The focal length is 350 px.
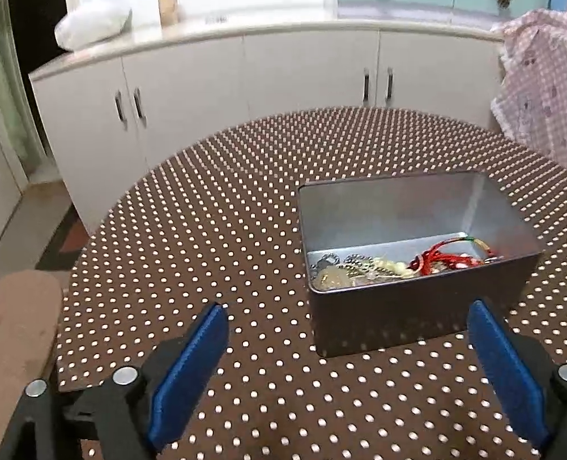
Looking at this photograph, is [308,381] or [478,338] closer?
[478,338]

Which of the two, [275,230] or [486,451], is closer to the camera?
[486,451]

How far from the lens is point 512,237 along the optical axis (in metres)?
0.198

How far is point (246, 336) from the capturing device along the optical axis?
8.85 inches

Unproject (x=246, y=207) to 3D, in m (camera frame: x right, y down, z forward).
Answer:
(-0.035, -0.020, 0.327)

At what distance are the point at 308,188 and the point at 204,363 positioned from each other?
0.517ft

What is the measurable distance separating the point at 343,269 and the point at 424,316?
3.06 inches

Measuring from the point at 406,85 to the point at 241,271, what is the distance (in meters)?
0.878

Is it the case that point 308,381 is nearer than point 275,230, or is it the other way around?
point 308,381

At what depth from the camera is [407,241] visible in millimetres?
272

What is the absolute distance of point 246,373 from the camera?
20.4 cm

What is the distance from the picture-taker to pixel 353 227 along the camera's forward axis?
260 millimetres

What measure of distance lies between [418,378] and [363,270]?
0.089 m

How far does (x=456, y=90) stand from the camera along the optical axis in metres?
0.910

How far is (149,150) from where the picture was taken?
1.067 metres

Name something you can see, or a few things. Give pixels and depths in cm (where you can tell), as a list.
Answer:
- round brown polka-dot table (244, 223): 31.2 cm
- grey metal tin (420, 308): 18.1 cm
- tan stool (1, 359)

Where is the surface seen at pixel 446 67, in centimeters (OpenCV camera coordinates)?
(46.2, -48.2, 86.6)

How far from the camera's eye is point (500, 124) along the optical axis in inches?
36.51
